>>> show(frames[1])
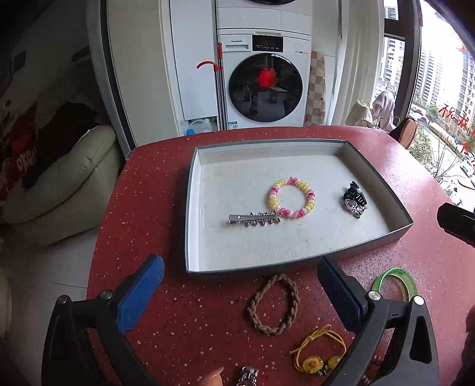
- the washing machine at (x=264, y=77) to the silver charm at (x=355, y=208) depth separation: 729 mm
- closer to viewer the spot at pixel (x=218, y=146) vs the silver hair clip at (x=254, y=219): the silver hair clip at (x=254, y=219)
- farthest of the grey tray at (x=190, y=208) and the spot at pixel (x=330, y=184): the spot at pixel (x=330, y=184)
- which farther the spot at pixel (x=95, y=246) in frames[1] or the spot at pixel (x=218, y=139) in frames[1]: the spot at pixel (x=218, y=139) in frames[1]
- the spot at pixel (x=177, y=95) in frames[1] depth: 932 mm
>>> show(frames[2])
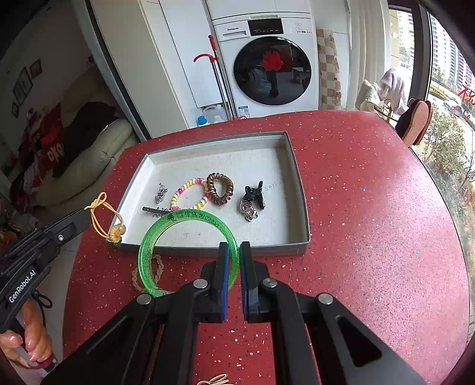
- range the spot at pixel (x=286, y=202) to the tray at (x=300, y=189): 31 mm
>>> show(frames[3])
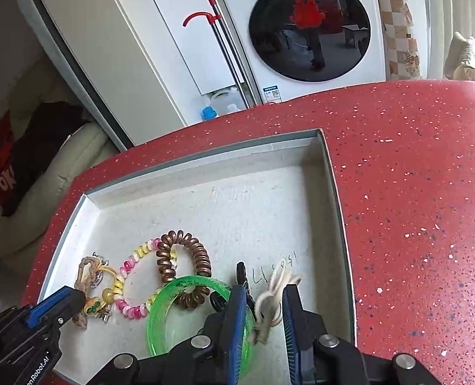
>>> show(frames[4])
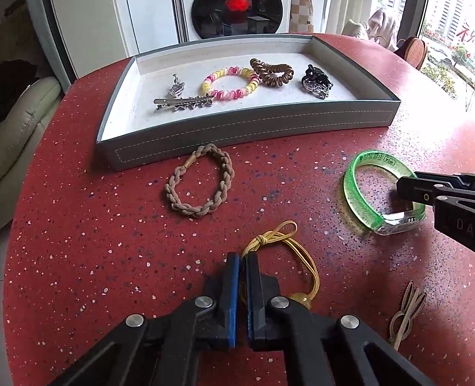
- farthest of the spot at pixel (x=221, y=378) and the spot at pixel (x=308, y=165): the spot at pixel (x=308, y=165)
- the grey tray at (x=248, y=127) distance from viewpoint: 171 mm
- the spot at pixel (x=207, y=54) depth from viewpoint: 290 mm
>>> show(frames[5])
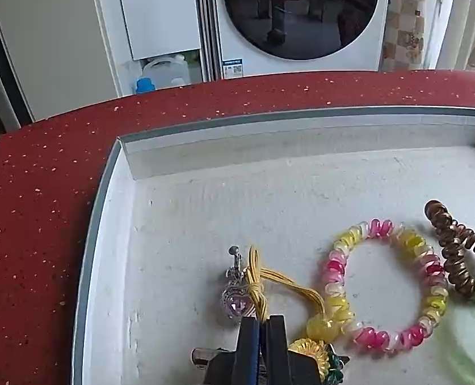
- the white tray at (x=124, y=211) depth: 196 mm
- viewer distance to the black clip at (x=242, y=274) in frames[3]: 163 mm
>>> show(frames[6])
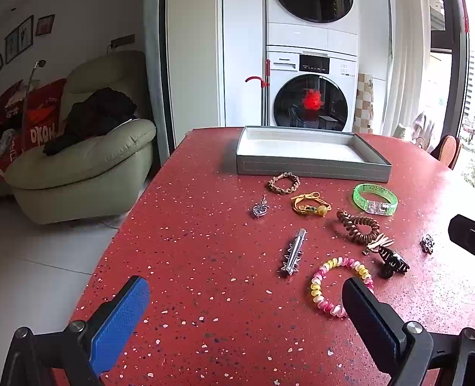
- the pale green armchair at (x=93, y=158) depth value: 899 mm
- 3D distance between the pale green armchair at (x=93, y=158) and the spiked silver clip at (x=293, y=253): 1011 mm
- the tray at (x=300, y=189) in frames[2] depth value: 225 mm
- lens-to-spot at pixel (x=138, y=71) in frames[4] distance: 280 mm
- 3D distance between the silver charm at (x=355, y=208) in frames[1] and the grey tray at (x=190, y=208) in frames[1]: 221 mm
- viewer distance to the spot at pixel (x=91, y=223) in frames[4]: 149 mm
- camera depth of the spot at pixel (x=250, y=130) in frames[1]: 403 mm
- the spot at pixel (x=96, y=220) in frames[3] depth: 298 mm
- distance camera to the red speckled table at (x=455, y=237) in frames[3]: 128 mm
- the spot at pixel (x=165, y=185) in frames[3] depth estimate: 265 mm
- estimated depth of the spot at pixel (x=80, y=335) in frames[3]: 185 mm
